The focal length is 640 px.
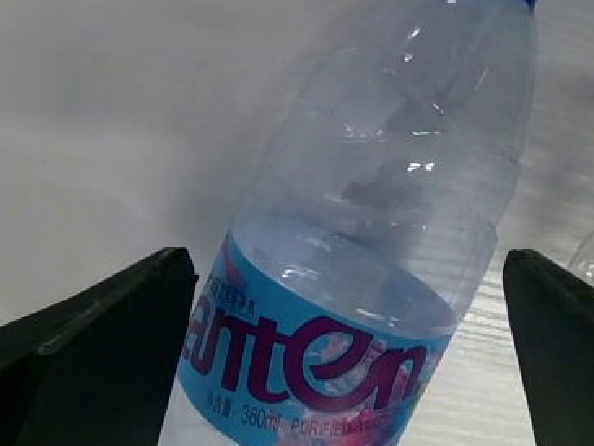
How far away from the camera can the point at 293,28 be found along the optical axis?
0.588 ft

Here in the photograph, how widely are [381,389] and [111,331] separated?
0.200 ft

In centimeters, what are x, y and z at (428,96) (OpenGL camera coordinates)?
(3.1, 3.0, -14.7)

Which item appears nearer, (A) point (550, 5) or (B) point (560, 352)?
(B) point (560, 352)

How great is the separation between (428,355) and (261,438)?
1.64 inches

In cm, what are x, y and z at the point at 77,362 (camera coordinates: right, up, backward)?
(-3.2, -2.0, -9.9)

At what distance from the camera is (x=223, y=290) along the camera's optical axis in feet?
0.488

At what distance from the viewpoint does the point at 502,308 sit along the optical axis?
8.05 inches

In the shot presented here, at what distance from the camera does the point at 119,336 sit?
0.114 m

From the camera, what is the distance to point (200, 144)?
0.637 ft

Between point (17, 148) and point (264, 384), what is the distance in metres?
0.113

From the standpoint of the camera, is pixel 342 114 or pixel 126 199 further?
pixel 126 199

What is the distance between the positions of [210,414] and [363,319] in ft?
0.136

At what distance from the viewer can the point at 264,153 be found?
193 millimetres

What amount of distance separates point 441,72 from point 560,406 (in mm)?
80

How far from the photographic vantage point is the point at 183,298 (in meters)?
0.150

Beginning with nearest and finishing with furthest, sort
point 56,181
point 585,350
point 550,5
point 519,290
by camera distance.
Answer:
point 585,350 → point 519,290 → point 550,5 → point 56,181

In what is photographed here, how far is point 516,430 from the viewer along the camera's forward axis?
0.221 metres

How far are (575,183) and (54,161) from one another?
159mm

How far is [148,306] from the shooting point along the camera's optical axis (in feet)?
0.419

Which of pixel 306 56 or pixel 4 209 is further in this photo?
pixel 4 209

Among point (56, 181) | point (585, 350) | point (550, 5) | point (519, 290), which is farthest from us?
point (56, 181)

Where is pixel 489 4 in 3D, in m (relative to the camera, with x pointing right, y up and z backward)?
(0.045, 0.051, -0.142)
